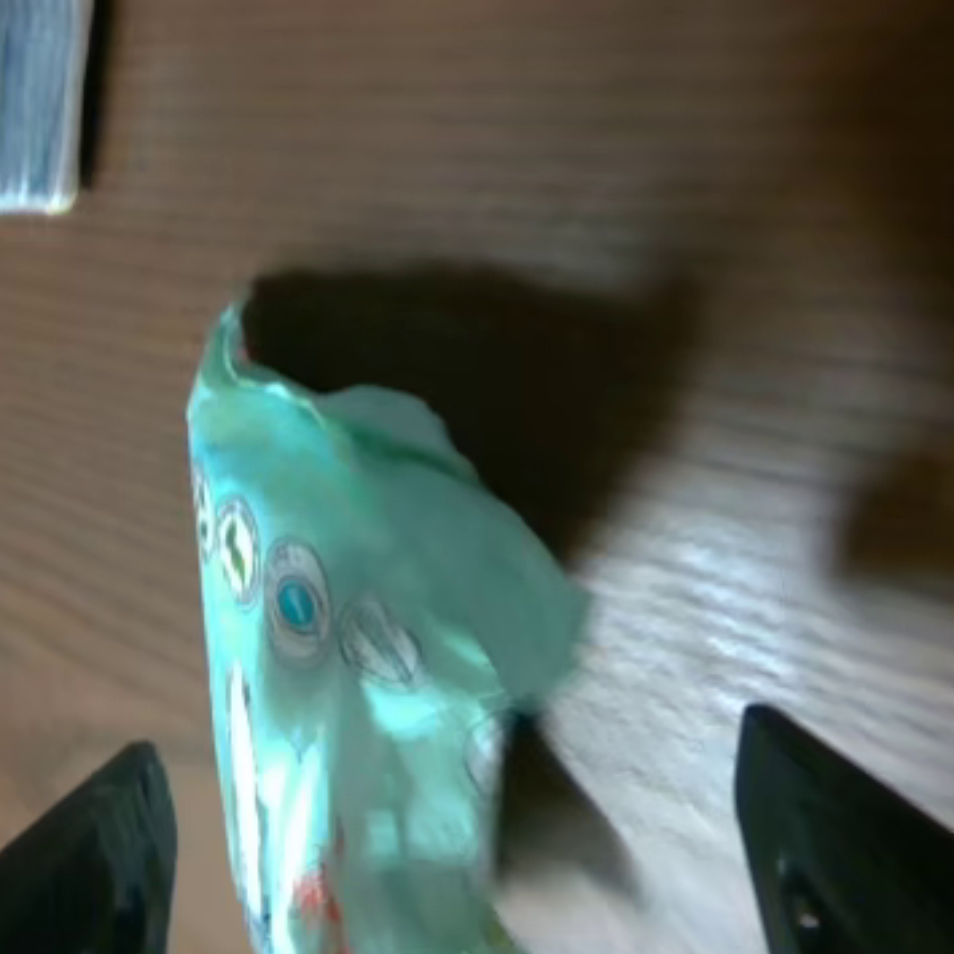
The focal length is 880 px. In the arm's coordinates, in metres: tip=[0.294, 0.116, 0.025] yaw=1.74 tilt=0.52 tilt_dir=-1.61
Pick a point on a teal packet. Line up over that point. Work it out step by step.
Teal packet: pixel (391, 600)
Spot straight below the gripper: (562, 641)
Offset right in the picture: about -0.010 m
Offset up in the picture: about 0.018 m
Picture right, in the arm's axes = (cos(yaw), sin(yaw)) = (cos(1.74), sin(1.74)) = (-0.168, 0.986)
Picture up, in the arm's axes = (-sin(yaw), cos(yaw)) = (-0.986, -0.168)
Move = offset right * picture right + offset up * picture up = -0.010 * (-0.168, 0.986) + 0.018 * (-0.986, -0.168) = (-0.016, -0.013) m
Goal = tip + move = (0.294, 0.116) + (-0.016, -0.013) = (0.278, 0.103) m
Length of the move = sqrt((-0.016)^2 + (-0.013)^2) = 0.021 m
Already lined up (within 0.02 m)? 0.021 >= 0.02, so no
